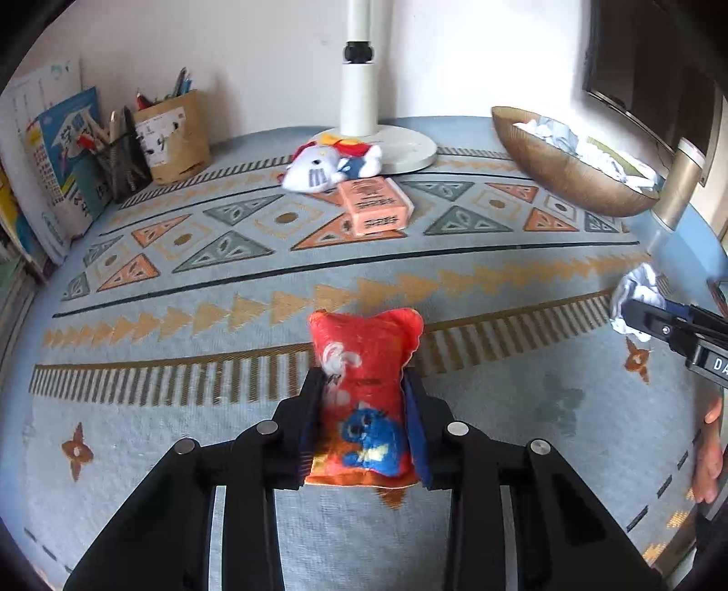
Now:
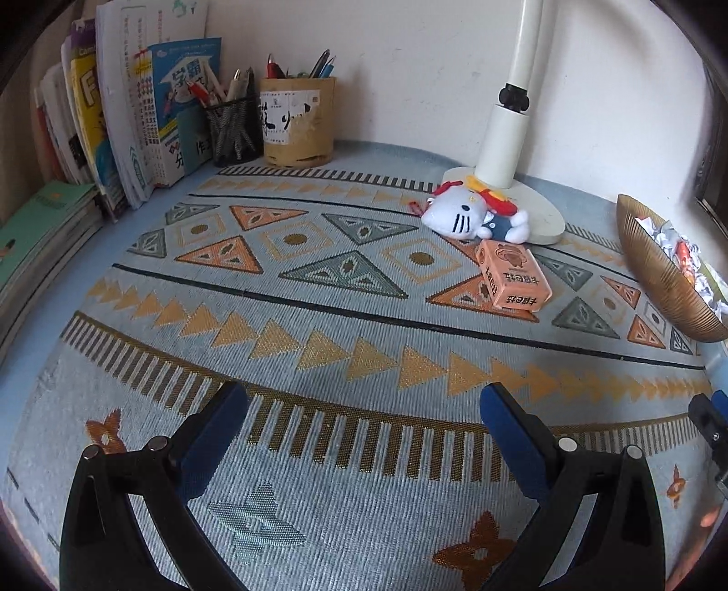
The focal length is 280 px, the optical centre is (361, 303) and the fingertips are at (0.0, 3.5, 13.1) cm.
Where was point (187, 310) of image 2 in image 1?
[111, 325]
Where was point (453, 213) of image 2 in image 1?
[306, 170]
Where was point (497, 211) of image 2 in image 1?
[351, 154]
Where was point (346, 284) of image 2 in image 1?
[223, 259]
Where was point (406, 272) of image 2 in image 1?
[273, 233]
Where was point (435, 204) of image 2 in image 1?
[291, 169]
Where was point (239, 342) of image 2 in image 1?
[149, 333]
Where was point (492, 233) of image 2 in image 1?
[348, 175]
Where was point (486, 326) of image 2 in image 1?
[350, 253]
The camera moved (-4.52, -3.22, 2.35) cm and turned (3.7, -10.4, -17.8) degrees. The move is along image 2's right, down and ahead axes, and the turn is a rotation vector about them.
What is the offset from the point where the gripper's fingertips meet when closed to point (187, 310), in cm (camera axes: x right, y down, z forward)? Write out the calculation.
Match in image 1: (111, 325)
Lens distortion: too large to triangulate
Depth ≈ 16.0 cm
Right of the camera ≈ -11.5 cm
Down from the camera ≈ 0.5 cm
Offset = (right, down, depth) - fingertips = (-11.5, 0.5, 16.0) - (0.0, 3.5, 13.1) = (-11.5, -3.0, 2.9) cm
Between the fingers? no
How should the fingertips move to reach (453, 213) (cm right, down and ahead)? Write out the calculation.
Match in image 1: (306, 170)
Lens distortion: too large to triangulate
Depth ≈ 20.6 cm
Right of the camera ≈ 7.3 cm
Down from the camera ≈ -7.1 cm
Offset = (right, down, depth) - fingertips = (7.3, -7.1, 20.6) - (0.0, 3.5, 13.1) = (7.3, -10.6, 7.5) cm
Between the fingers? no
